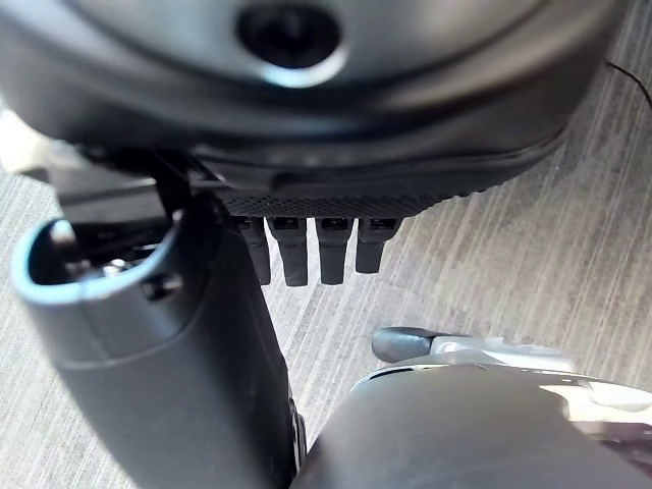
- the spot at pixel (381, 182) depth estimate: 2.6 in
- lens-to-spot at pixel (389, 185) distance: 2.7 in
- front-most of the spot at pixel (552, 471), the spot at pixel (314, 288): The spot at pixel (552, 471)
